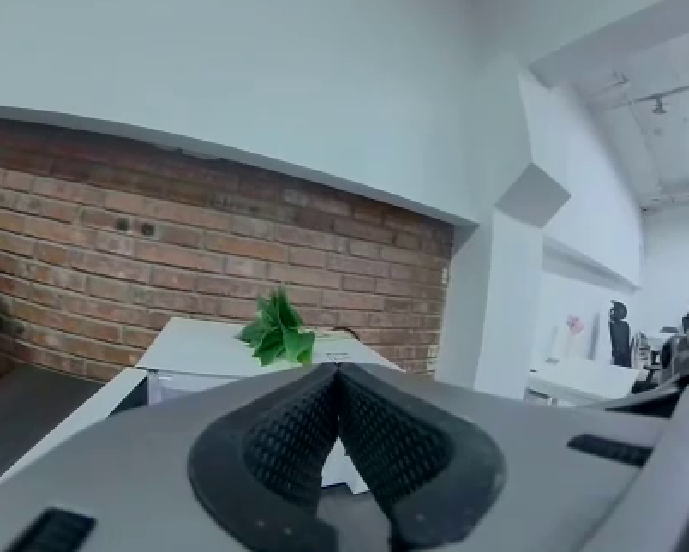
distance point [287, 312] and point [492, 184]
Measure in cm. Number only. 87.0
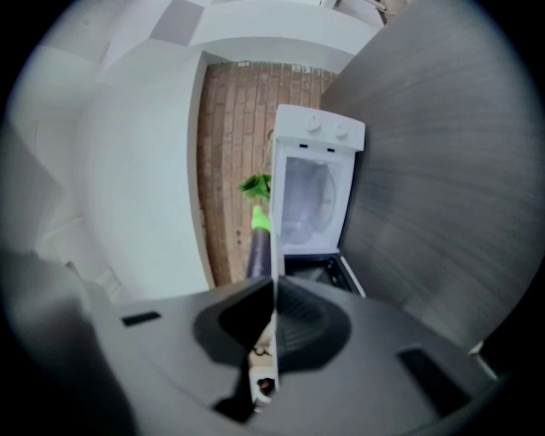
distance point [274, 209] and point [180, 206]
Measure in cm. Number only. 55.2
